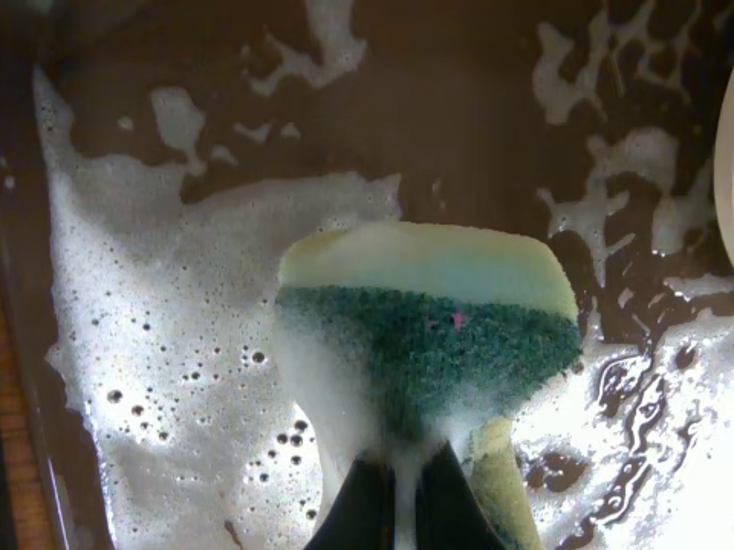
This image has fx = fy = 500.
Which of these is closer to the viewer: the spot at <439, 32> or the sponge near <431, 344>?
The sponge near <431, 344>
How far into the scene is the spot at <725, 327>, counting from the camera (cm)? A rough figure will do.
19 cm
So how far is the spot at <231, 274> from the sponge near <431, 344> (cm)? A rough figure will do.
9 cm
How far does the spot at <670, 138> lie from the point of view of this shot (cm)? A rough figure will do.
17 cm
Looking at this photo, what's the depth of the spot at <32, 132> (cm)? A rough figure will do.
16 cm
Need to know the nearer one: the spot at <231, 274> or the spot at <425, 347>.
The spot at <425, 347>
What's the range from the camera to the spot at <291, 171> (cm)? A rough figure will do.
17 cm
How long would a straight line from the spot at <439, 32> to the spot at <670, 138> be (cm)? A rough figure will do.
9 cm
